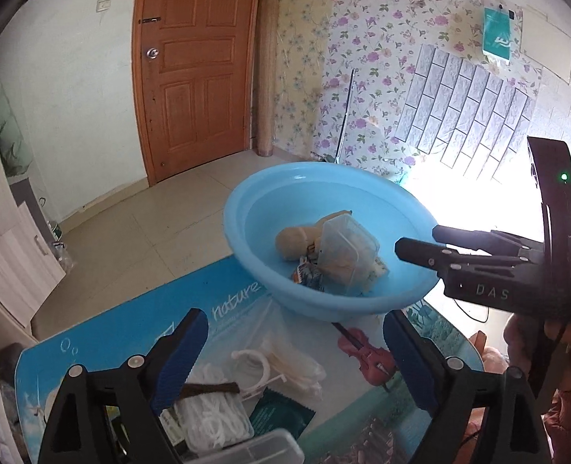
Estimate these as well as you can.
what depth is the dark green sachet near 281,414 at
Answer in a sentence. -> The dark green sachet near 281,414 sits about 0.17m away.
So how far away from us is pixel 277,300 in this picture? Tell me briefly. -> 0.24m, roughly.
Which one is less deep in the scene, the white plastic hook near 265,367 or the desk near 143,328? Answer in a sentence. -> It's the white plastic hook.
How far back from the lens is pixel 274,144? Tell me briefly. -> Maybe 1.85m.
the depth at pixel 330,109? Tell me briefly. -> Approximately 1.37m.
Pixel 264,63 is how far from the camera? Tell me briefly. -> About 1.41m.
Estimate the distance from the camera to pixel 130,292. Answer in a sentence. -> That's 0.85m.
